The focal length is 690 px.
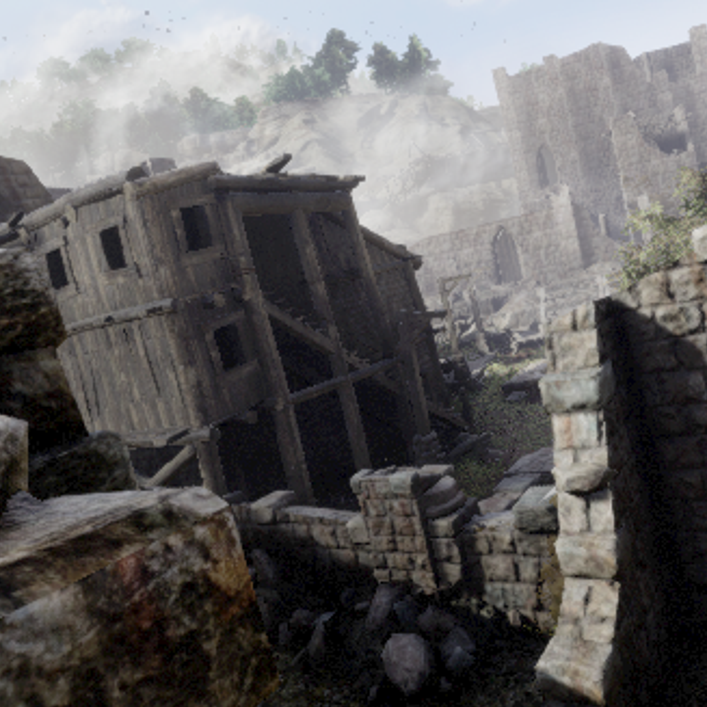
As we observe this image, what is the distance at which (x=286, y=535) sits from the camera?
48.7 ft

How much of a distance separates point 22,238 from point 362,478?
1137 centimetres

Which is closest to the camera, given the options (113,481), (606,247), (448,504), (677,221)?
(113,481)

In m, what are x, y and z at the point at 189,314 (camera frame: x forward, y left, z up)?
(16.23, 3.47, 0.92)

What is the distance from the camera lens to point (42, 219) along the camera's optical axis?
59.1 feet

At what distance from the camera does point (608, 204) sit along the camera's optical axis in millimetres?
58190

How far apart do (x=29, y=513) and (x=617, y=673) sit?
7691 millimetres

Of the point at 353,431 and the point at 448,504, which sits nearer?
the point at 448,504

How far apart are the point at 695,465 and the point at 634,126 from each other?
4958 cm

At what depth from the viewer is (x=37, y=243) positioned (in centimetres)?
1849

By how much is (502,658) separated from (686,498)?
3891 mm

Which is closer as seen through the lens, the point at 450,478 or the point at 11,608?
the point at 11,608

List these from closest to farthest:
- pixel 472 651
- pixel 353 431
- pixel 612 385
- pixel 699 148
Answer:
pixel 612 385 < pixel 472 651 < pixel 353 431 < pixel 699 148

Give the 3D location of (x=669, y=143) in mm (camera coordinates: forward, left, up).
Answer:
(55236, -27432, 18250)

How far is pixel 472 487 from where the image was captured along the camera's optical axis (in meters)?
18.4

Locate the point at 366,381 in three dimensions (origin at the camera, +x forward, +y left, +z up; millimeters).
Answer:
(21822, -561, -821)

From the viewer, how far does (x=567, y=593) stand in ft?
27.9

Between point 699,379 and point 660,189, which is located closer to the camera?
point 699,379

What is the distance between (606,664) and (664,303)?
4.61 m

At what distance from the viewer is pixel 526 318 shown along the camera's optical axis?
41.6 meters

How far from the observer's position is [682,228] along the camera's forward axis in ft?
48.3

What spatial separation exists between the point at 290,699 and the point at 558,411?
628cm

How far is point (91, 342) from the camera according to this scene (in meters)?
17.7
